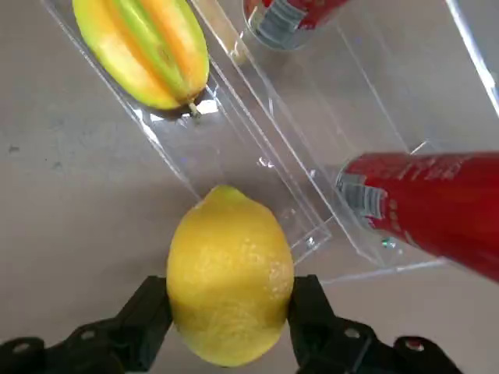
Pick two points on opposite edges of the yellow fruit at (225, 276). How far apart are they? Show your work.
True span ~ 5.1 cm
Edge pixels: (167, 276), (292, 276)
Span in pixels = 292 - 167 = 125 px
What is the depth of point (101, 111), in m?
0.24
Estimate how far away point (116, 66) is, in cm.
19.9
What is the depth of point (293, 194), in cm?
28.5
